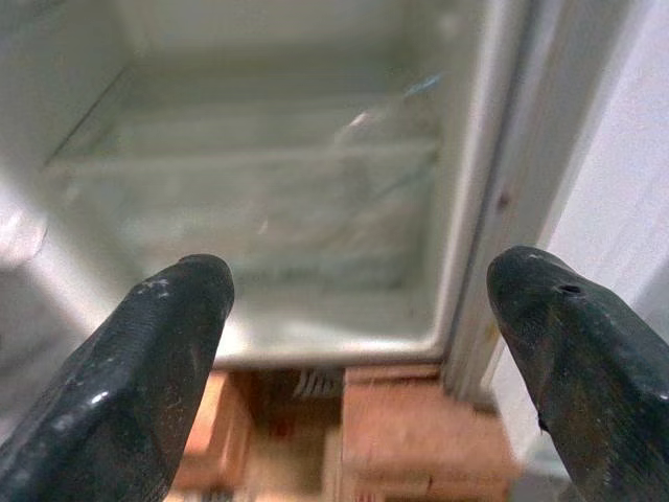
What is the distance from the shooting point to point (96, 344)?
6.1cm

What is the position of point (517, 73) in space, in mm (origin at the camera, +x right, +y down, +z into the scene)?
(106, -103, 244)

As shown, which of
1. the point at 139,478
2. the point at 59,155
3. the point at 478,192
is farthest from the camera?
the point at 59,155

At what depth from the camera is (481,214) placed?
1.062 feet

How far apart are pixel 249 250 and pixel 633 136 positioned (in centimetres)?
40.4

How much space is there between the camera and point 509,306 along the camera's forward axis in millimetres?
91

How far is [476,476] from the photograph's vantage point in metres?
0.505

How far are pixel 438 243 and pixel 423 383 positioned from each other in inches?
7.78

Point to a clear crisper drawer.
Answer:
(251,209)

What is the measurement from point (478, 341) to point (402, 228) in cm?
15.5

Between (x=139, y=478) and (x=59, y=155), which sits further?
(x=59, y=155)

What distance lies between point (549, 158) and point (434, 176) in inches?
6.96

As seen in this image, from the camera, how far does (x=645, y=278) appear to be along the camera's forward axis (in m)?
0.197

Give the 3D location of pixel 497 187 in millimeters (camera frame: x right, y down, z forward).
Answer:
(109, -43, 286)

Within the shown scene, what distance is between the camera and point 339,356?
1.709ft

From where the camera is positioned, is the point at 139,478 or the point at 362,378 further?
the point at 362,378

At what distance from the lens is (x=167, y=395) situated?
67 mm

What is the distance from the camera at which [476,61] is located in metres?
0.290
